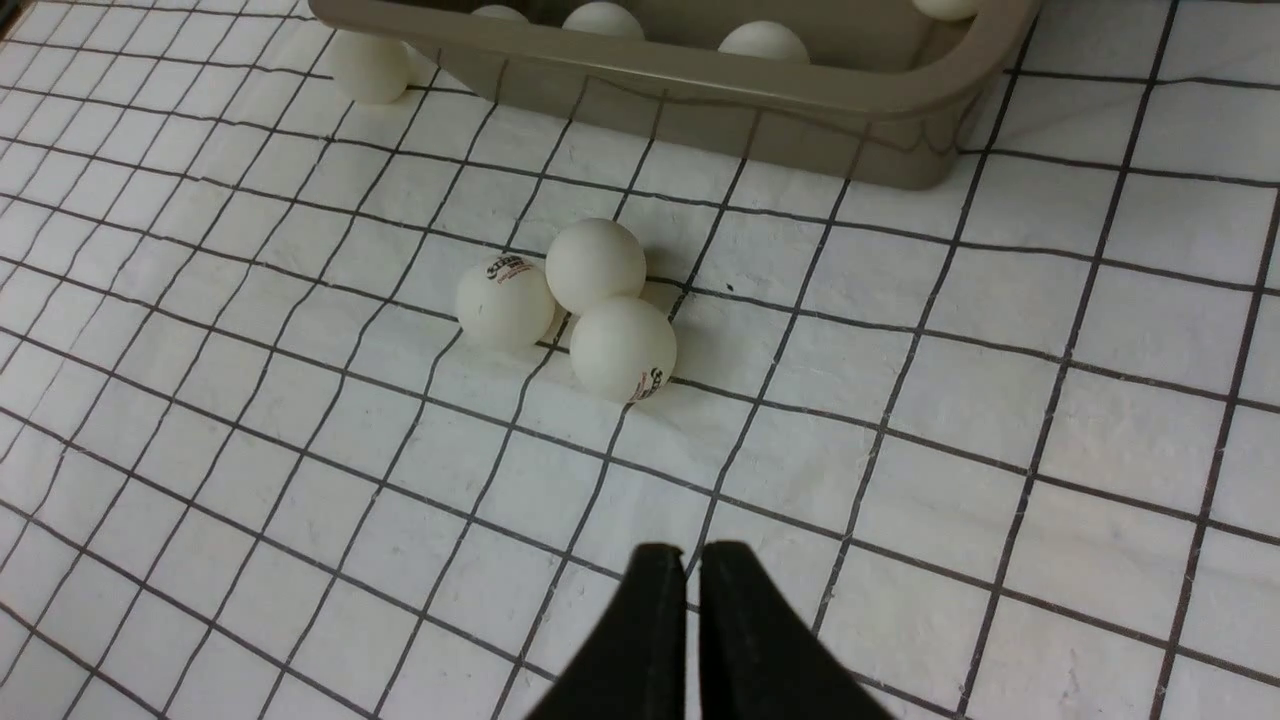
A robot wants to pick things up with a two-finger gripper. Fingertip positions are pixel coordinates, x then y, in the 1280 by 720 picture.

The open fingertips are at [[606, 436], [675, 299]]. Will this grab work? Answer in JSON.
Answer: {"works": true}

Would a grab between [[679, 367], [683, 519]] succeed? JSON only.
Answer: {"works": false, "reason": "finger_hits_object"}

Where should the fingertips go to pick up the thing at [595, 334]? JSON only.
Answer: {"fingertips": [[573, 415], [695, 311]]}

